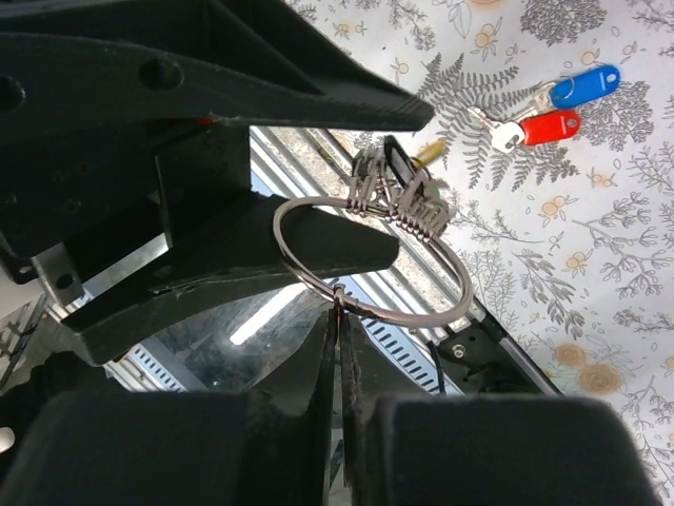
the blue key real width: 22 mm
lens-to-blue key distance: 316 mm
